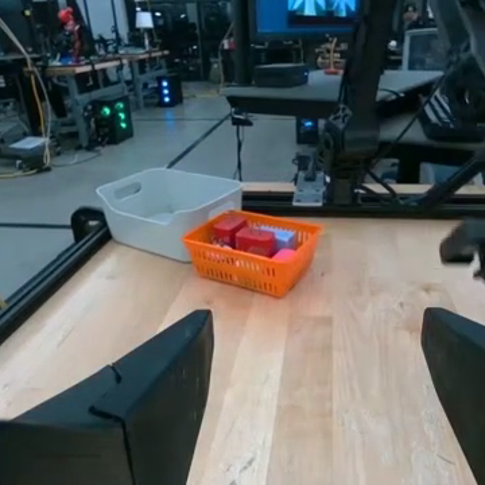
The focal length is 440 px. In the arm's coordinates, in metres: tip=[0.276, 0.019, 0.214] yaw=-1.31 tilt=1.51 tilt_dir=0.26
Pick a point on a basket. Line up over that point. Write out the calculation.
Basket: at (225, 264)
Spot straight below the gripper: below the image
Error right in the image ≈ -0.076 m
Error up in the image ≈ 0.389 m
Image right, in the arm's axes = (cos(yaw), sin(yaw)) = (cos(-1.31), sin(-1.31)) = (0.258, -0.966)
Image up, in the arm's axes = (-sin(yaw), cos(yaw)) = (0.966, 0.258)
Move = error right × image right + error up × image up = -0.076 × (0.258, -0.966) + 0.389 × (0.966, 0.258) = (0.356, 0.174) m
Goal = tip + move = (0.276, 0.019) + (0.356, 0.174) = (0.632, 0.193) m
Length of the move = √(0.356² + 0.174²) = 0.396 m
Lined up to begin with (within 0.02 m)? 0.396 ≥ 0.02, so no
